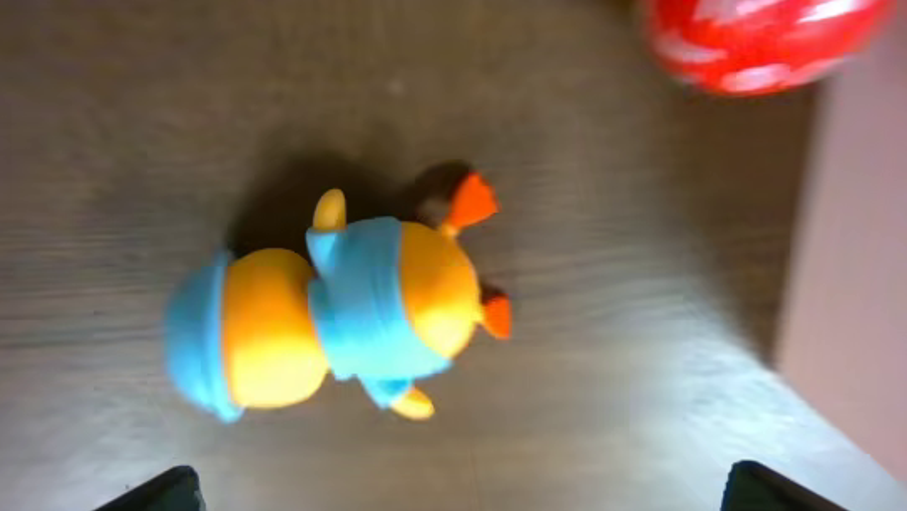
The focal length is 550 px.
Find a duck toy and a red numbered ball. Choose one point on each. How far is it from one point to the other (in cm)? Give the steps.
Duck toy: at (370, 314), depth ≈ 16.5 cm
Red numbered ball: at (742, 46), depth ≈ 14.0 cm
Difference across the image ≈ 12.3 cm
Depth difference = 16.5 - 14.0 = 2.5 cm
Straight-line distance = √(difference across the image² + depth difference²) = √(12.3² + 2.5²) = 12.6 cm
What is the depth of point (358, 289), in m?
0.17
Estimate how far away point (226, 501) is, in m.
0.24
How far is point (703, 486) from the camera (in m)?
0.27
